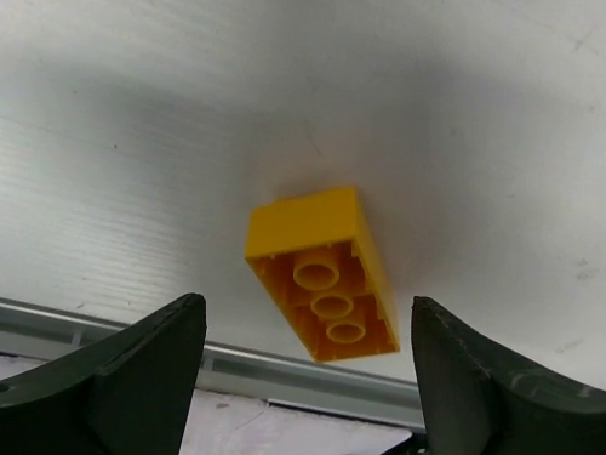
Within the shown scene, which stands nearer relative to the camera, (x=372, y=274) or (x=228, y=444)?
(x=372, y=274)

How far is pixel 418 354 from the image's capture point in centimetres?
13.1

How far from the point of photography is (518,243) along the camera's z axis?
0.154 metres

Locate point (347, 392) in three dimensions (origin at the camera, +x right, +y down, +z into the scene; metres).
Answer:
(0.023, 0.085, 0.242)

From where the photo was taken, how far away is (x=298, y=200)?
0.459ft

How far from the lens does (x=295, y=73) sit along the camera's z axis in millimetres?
115

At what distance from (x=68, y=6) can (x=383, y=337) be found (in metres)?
0.130

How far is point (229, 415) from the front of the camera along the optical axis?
10.14 inches

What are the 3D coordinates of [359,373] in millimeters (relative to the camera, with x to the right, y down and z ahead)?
(27, 71, 227)

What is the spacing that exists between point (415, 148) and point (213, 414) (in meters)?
0.195

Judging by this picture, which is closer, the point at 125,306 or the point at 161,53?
the point at 161,53

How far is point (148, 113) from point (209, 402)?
0.557ft

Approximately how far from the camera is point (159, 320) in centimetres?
11.7

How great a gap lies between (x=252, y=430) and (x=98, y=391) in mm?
211

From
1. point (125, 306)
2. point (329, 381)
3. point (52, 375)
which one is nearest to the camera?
point (52, 375)

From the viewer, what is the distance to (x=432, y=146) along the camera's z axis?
5.05 inches

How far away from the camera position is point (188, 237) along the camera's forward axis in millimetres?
159

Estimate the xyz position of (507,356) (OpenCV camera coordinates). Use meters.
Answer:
(0.041, 0.026, 0.092)

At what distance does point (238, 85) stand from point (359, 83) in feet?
0.096

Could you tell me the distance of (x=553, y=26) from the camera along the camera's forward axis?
0.103 metres

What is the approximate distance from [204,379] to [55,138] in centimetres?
14.2

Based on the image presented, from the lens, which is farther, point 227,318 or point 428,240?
point 227,318

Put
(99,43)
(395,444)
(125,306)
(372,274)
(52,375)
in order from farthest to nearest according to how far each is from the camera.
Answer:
(395,444)
(125,306)
(372,274)
(99,43)
(52,375)
